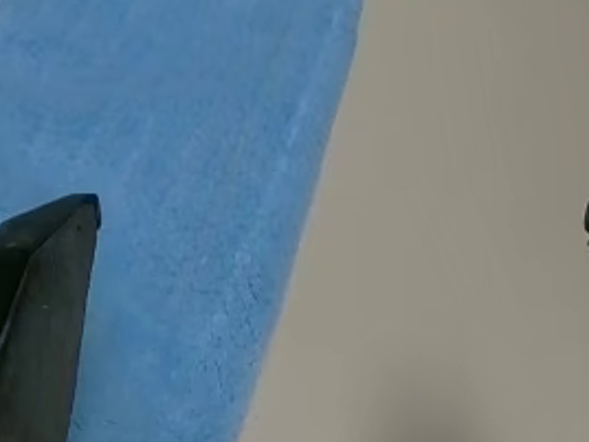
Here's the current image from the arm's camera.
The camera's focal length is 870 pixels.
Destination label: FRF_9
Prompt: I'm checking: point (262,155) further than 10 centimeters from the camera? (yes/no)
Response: yes

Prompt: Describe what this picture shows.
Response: A blue, cloth-like material lies across the left side of a plain beige-grey surface, with a dark gripper finger at the left edge and a small dark bit of something at the right edge.

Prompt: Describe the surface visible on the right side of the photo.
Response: It is a plain, smooth, beige-grey surface.

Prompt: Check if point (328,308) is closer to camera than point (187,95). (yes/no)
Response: yes

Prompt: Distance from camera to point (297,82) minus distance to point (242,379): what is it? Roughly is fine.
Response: 6 centimeters

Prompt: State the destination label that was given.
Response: FRF_9

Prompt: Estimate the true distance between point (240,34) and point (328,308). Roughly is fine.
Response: 10 centimeters

